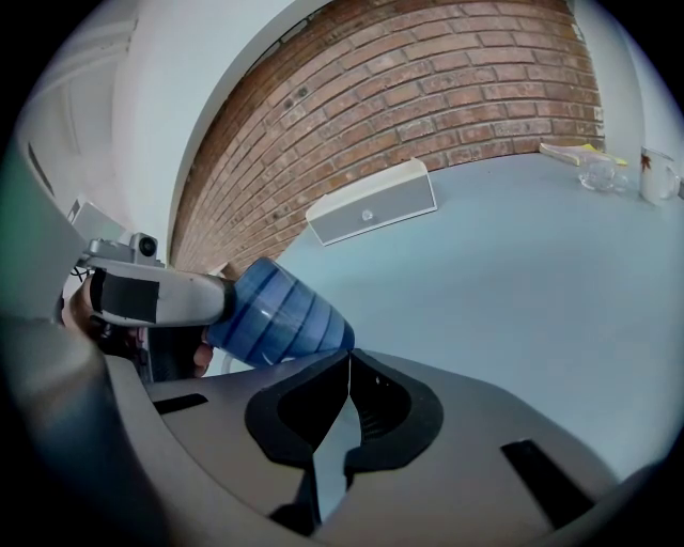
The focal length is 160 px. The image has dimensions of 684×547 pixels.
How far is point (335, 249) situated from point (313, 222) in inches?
2.79

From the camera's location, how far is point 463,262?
5.99 inches

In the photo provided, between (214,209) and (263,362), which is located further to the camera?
(214,209)

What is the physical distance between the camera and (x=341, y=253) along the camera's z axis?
29.2 cm

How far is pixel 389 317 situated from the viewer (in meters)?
0.149

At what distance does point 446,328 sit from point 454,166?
539 millimetres

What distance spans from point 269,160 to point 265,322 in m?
0.761

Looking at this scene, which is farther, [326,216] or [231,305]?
[326,216]

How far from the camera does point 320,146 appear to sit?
49.0cm

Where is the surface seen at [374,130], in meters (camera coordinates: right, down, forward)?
(0.081, -0.446, 0.412)

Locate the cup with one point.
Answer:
(279, 316)

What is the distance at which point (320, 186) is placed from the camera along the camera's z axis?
0.600 m

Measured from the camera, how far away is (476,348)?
0.302 ft

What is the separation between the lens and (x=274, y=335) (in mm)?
81

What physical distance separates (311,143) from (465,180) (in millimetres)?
514

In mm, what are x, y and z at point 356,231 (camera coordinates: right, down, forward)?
(15, -80, 310)

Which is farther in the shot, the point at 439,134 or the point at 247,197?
the point at 247,197

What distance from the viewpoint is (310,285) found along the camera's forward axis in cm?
26.1
